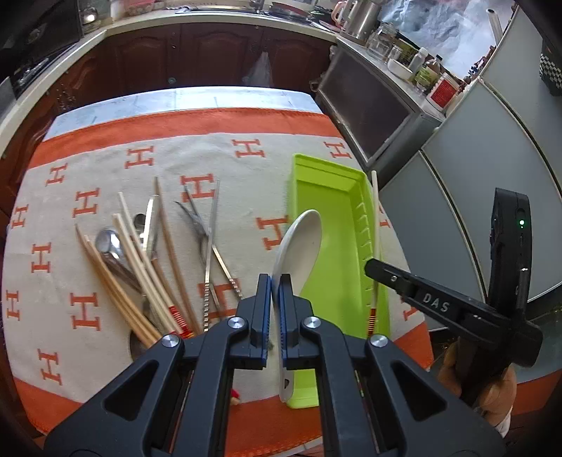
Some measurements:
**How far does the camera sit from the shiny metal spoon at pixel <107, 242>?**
19 cm.

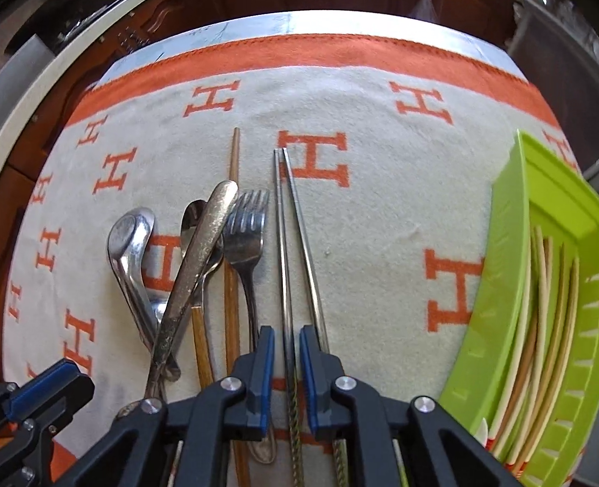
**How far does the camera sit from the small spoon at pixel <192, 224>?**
14 cm.

